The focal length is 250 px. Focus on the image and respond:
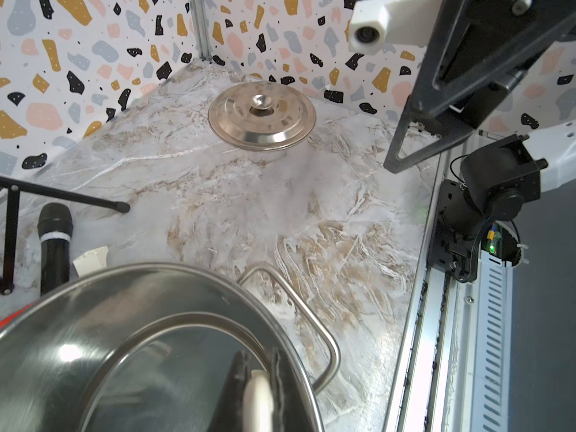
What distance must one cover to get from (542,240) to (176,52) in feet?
3.06

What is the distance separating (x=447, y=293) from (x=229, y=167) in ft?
1.44

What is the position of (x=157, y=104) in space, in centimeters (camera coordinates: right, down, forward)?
(-33.3, -26.4, 59.9)

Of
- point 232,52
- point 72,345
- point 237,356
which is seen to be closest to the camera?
point 237,356

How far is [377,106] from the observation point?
71.2cm

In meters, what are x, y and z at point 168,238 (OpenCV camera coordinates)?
(-0.205, 0.036, 0.400)

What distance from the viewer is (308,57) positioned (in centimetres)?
69.2

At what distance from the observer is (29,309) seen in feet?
0.54

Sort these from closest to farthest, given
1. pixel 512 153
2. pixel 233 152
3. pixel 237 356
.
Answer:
1. pixel 237 356
2. pixel 512 153
3. pixel 233 152

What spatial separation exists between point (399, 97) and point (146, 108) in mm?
644

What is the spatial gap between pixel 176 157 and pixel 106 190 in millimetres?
146

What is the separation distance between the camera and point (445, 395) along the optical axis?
1.074ft

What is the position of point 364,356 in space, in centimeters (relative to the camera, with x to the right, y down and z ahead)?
(10.1, 17.8, 34.1)

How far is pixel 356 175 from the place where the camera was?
53.5 cm

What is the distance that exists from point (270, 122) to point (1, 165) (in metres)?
0.54

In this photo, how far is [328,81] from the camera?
0.71 metres

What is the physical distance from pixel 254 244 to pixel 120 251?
0.726 ft

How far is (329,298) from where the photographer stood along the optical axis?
1.243 ft

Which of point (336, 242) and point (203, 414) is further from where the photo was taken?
point (336, 242)

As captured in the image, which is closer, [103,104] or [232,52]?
[103,104]

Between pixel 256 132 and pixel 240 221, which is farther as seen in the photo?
pixel 256 132

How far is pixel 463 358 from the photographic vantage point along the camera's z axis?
1.174 ft

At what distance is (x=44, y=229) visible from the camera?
0.34 metres
